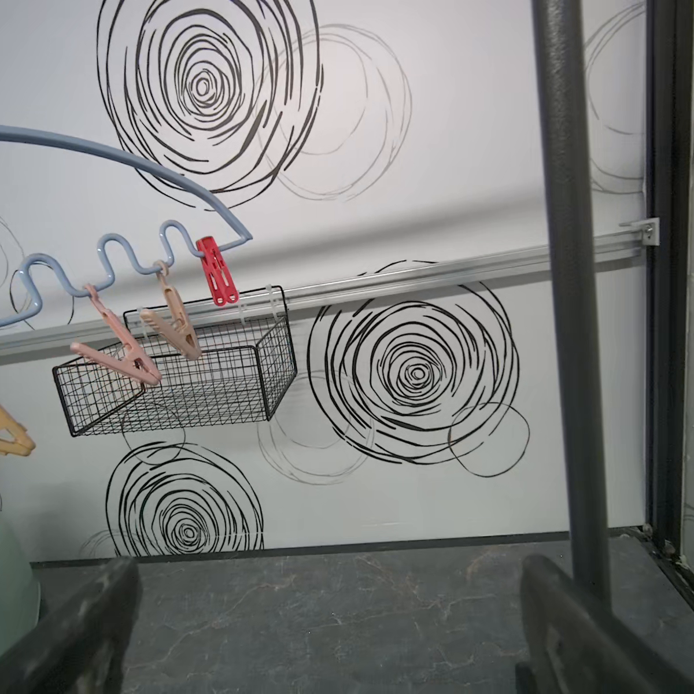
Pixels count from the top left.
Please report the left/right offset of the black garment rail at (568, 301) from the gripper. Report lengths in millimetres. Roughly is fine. right 97 millimeters
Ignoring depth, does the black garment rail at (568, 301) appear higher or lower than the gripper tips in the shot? higher
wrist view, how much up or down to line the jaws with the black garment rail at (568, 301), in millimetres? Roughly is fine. up 32 millimeters
